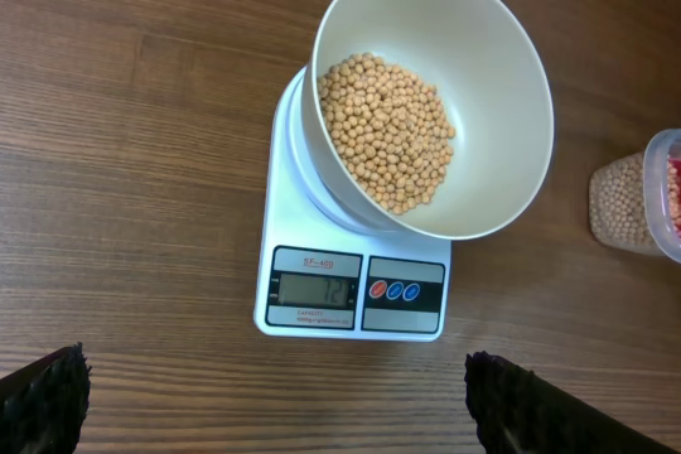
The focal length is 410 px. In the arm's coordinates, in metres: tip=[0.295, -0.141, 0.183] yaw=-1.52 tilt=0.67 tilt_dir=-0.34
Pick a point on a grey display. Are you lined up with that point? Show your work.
Grey display: pixel (315, 290)
Going straight down, the gripper lands at: (202, 318)
Error right in the image ≈ 0.075 m
Error up in the image ≈ 0.020 m
Image right, in the arm's axes = (cos(yaw), sin(yaw)) = (cos(-1.52), sin(-1.52)) = (0.051, -0.999)
Image up, in the arm's axes = (-sin(yaw), cos(yaw)) = (0.999, 0.051)
Move = error right × image right + error up × image up = 0.075 × (0.051, -0.999) + 0.020 × (0.999, 0.051) = (0.024, -0.074) m
Target = tip + move = (0.295, -0.141) + (0.024, -0.074) = (0.319, -0.215) m
Length of the move = √(0.024² + (-0.074)²) = 0.078 m
Lined up (within 0.02 m)? 0.078 ≥ 0.02, so no
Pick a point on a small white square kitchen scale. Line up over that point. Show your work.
Small white square kitchen scale: pixel (352, 275)
Going straight down, the gripper lands at: (202, 318)
Error right in the image ≈ 0.103 m
Error up in the image ≈ 0.031 m
Image right, in the arm's axes = (cos(yaw), sin(yaw)) = (cos(-1.52), sin(-1.52)) = (0.051, -0.999)
Image up, in the arm's axes = (-sin(yaw), cos(yaw)) = (0.999, 0.051)
Move = error right × image right + error up × image up = 0.103 × (0.051, -0.999) + 0.031 × (0.999, 0.051) = (0.036, -0.101) m
Target = tip + move = (0.295, -0.141) + (0.036, -0.101) = (0.331, -0.242) m
Length of the move = √(0.036² + (-0.101)²) = 0.107 m
Already lined up (within 0.02 m)? 0.107 ≥ 0.02, so no
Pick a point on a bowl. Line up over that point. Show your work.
Bowl: pixel (458, 39)
Going straight down, the gripper lands at: (202, 318)
Error right in the image ≈ 0.160 m
Error up in the image ≈ 0.194 m
Image right, in the arm's axes = (cos(yaw), sin(yaw)) = (cos(-1.52), sin(-1.52)) = (0.051, -0.999)
Image up, in the arm's axes = (-sin(yaw), cos(yaw)) = (0.999, 0.051)
Move = error right × image right + error up × image up = 0.160 × (0.051, -0.999) + 0.194 × (0.999, 0.051) = (0.202, -0.150) m
Target = tip + move = (0.295, -0.141) + (0.202, -0.150) = (0.497, -0.291) m
Length of the move = √(0.202² + (-0.150)²) = 0.252 m
Already lined up (within 0.02 m)? 0.252 ≥ 0.02, so no
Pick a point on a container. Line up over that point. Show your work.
Container: pixel (641, 184)
Going straight down, the gripper lands at: (202, 318)
Error right in the image ≈ 0.355 m
Error up in the image ≈ 0.112 m
Image right, in the arm's axes = (cos(yaw), sin(yaw)) = (cos(-1.52), sin(-1.52)) = (0.051, -0.999)
Image up, in the arm's axes = (-sin(yaw), cos(yaw)) = (0.999, 0.051)
Move = error right × image right + error up × image up = 0.355 × (0.051, -0.999) + 0.112 × (0.999, 0.051) = (0.130, -0.349) m
Target = tip + move = (0.295, -0.141) + (0.130, -0.349) = (0.425, -0.490) m
Length of the move = √(0.130² + (-0.349)²) = 0.372 m
Already lined up (within 0.02 m)? 0.372 ≥ 0.02, so no
